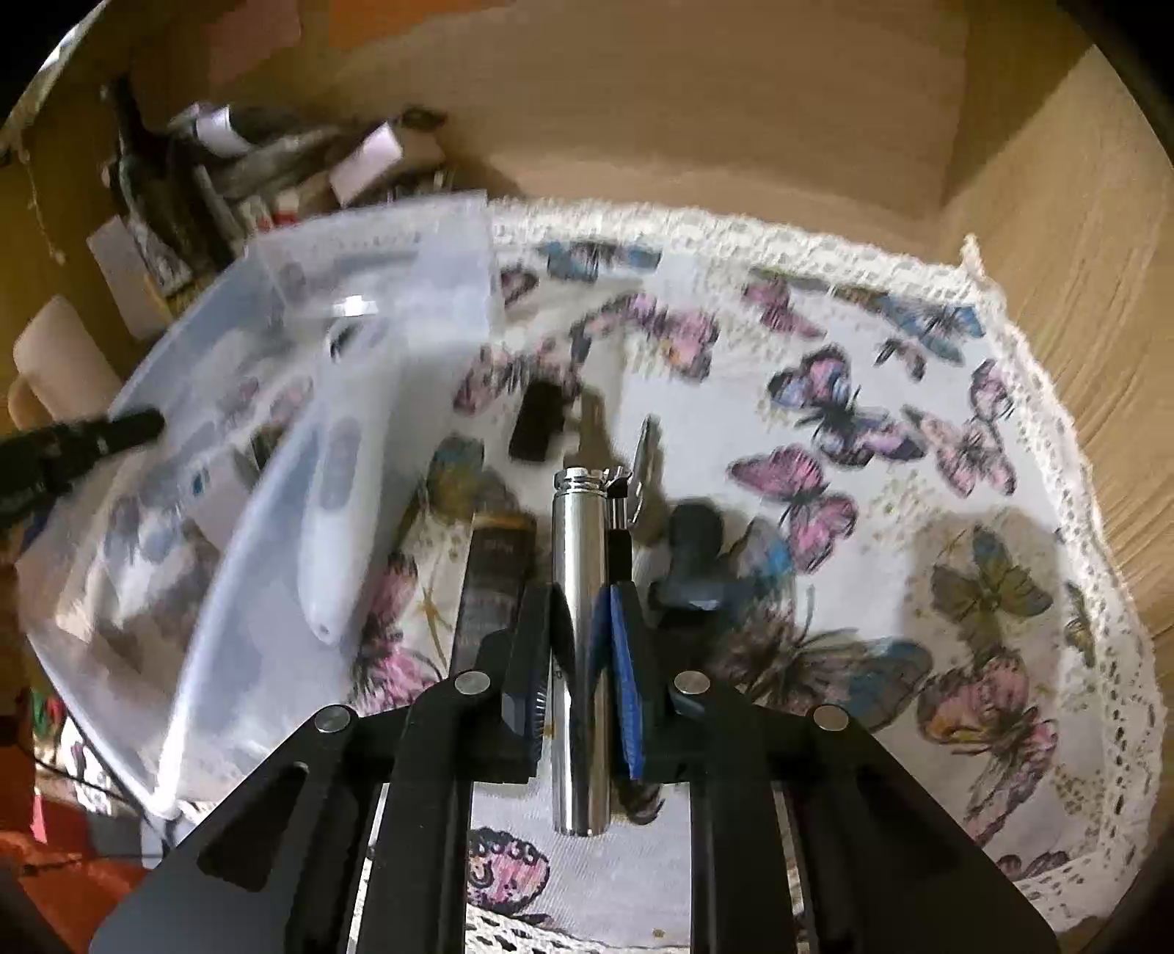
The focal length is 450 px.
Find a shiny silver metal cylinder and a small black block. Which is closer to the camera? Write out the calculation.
Shiny silver metal cylinder: at (580, 558), depth ~ 11.3 cm
Small black block: at (540, 423), depth ~ 19.3 cm
Depths: 11.3 < 19.3
Answer: shiny silver metal cylinder
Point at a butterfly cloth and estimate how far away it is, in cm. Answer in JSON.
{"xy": [918, 514], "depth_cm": 15.1}
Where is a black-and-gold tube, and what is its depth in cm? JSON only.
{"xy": [492, 573], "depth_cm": 14.6}
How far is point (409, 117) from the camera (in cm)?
25.3
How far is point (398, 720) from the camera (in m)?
0.07
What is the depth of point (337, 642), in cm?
14.2
